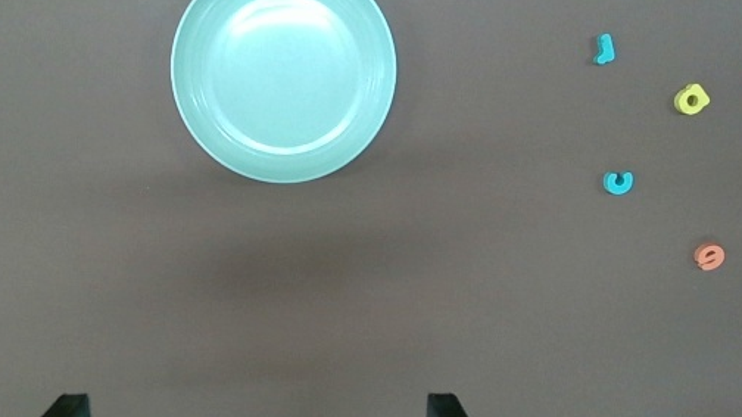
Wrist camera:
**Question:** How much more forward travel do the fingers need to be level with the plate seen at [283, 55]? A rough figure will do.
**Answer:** Approx. 0.36 m

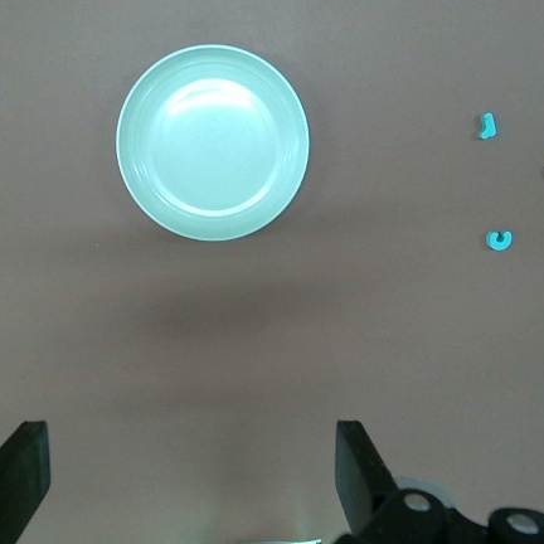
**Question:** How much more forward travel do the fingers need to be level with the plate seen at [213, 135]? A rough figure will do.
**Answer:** Approx. 0.36 m

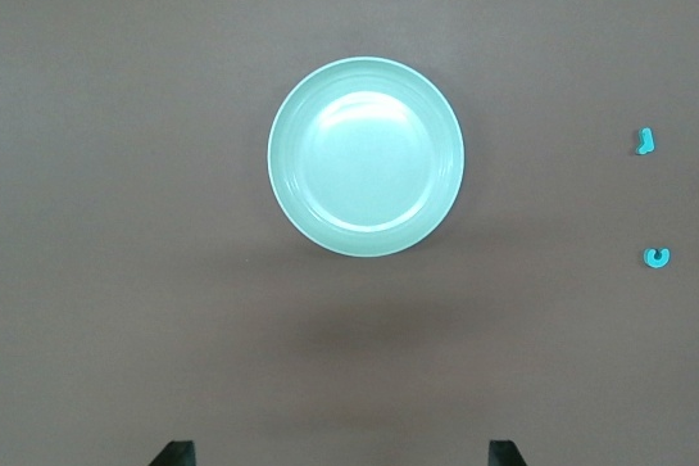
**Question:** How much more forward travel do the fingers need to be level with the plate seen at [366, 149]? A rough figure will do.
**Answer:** Approx. 0.36 m

